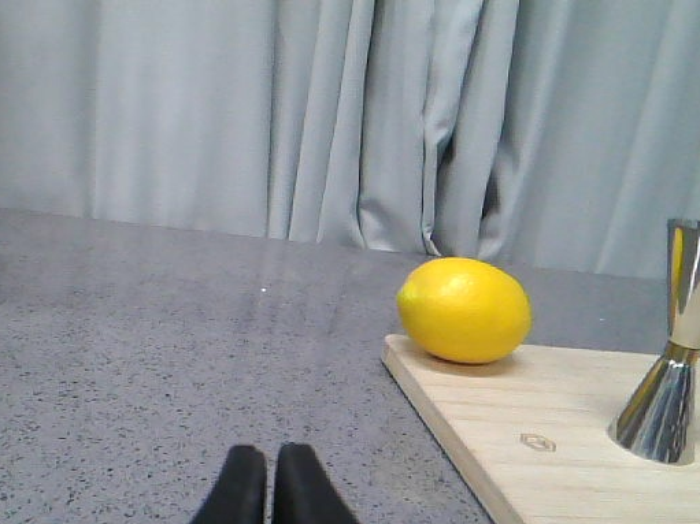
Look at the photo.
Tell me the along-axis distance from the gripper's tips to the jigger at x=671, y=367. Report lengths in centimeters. 20.4
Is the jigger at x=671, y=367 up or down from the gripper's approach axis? down
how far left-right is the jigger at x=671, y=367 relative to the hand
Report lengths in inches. right by 7.9
